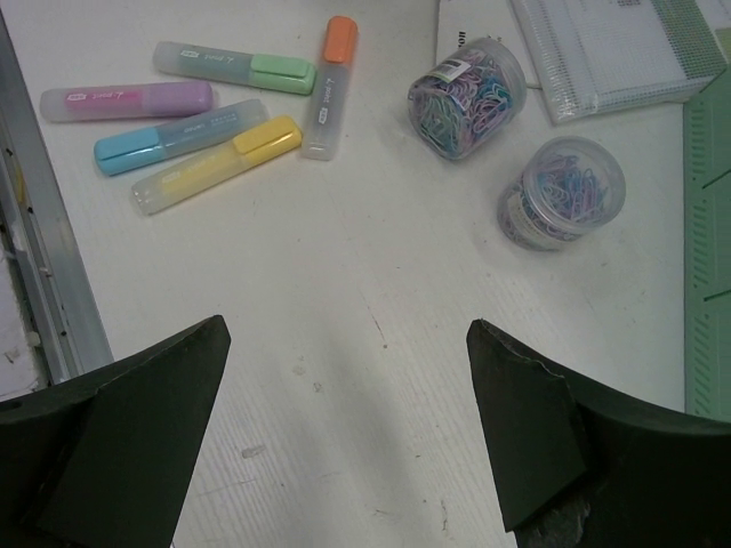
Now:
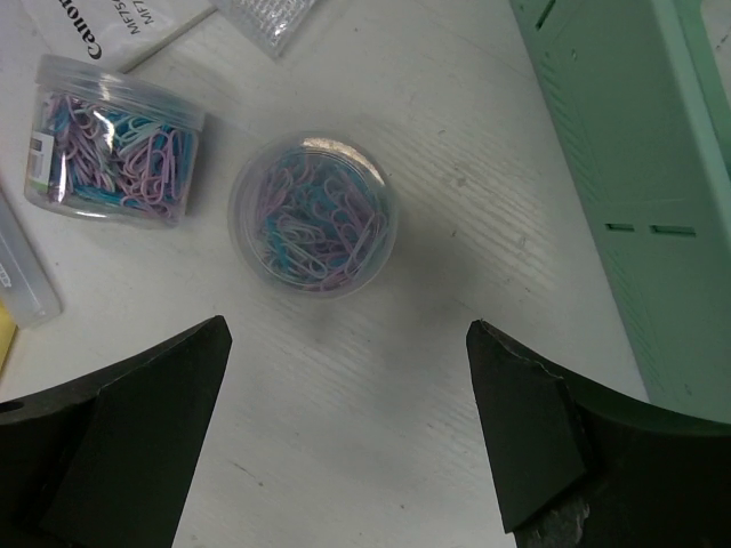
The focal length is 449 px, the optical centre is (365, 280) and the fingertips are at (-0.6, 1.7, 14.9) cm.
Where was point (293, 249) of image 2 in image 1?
[545, 196]
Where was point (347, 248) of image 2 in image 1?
[573, 214]
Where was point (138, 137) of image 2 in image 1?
[494, 97]
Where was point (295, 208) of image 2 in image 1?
[558, 178]
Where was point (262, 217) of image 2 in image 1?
[536, 171]
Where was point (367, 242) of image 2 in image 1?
[583, 218]
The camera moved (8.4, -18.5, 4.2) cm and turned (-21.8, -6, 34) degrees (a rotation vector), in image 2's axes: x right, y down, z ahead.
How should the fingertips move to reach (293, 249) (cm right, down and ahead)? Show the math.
In image 1: (545, 196)
Lens distortion: small
With the camera's turn undone = (545, 196) rotated by (21.8, 6, -34) degrees = (487, -139)
Shift in y = -139 - 249 = -388 px
Pixels from centre = -139 - 280 = -419 px
Depth = (focal length * move down - pixels from centre * move ahead) / shift = (449 * (-18.5) - (-419) * 4.2) / (-388) = (-8306.5 - (-1759.8)) / (-388) = -6546.7 / (-388) = 16.9 cm
Right of the camera = (x - centre x) * depth / focal length = (293 - 365) * 16.9 / 449 = -2.7 cm
Down from the camera = (y - centre y) * depth / focal length = (249 - 280) * 16.9 / 449 = -1.2 cm
Offset = (right, down, depth) - fingertips = (-2.7, -1.2, 16.9) - (-0.6, 1.7, 14.9) = (-2.1, -2.9, 2.0) cm
Between the fingers? no
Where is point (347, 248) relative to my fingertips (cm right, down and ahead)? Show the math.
In image 1: (573, 214)
Lens distortion: small
With the camera's turn undone = (573, 214) rotated by (21.8, 6, -34) degrees = (530, -141)
Shift in y = -141 - 248 = -389 px
Pixels from centre = -141 - 280 = -421 px
Depth = (focal length * move down - pixels from centre * move ahead) / shift = (449 * (-18.5) - (-421) * 4.2) / (-389) = (-8306.5 - (-1768.2)) / (-389) = -6538.3 / (-389) = 16.8 cm
Right of the camera = (x - centre x) * depth / focal length = (347 - 365) * 16.8 / 449 = -0.7 cm
Down from the camera = (y - centre y) * depth / focal length = (248 - 280) * 16.8 / 449 = -1.2 cm
Offset = (right, down, depth) - fingertips = (-0.7, -1.2, 16.8) - (-0.6, 1.7, 14.9) = (-0.1, -2.9, 1.9) cm
Between the fingers? no
